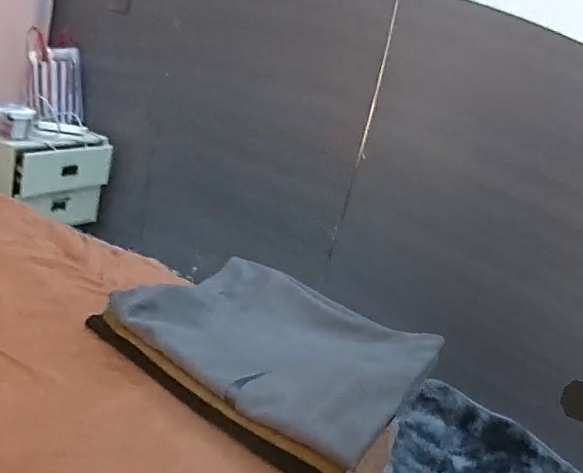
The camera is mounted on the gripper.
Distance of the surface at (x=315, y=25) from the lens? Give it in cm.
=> About 139.7 cm.
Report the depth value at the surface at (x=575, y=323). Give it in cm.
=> Close to 122.7 cm.
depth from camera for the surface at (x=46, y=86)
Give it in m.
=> Maybe 1.604 m.
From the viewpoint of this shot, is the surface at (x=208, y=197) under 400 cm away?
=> yes
